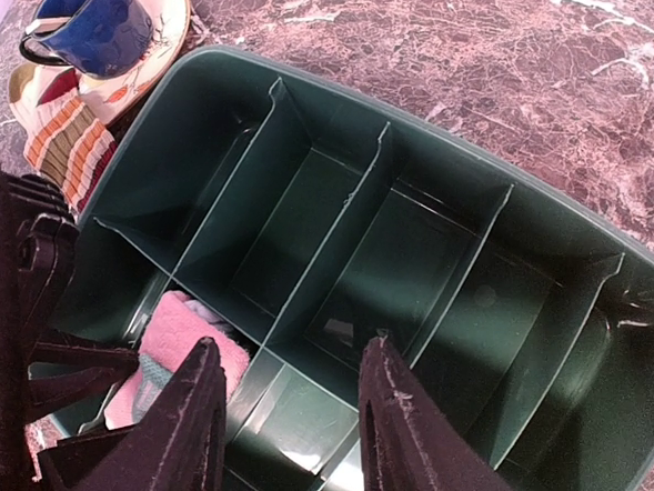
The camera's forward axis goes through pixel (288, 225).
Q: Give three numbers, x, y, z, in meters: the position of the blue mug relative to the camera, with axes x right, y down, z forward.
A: -0.153, -0.158, 0.266
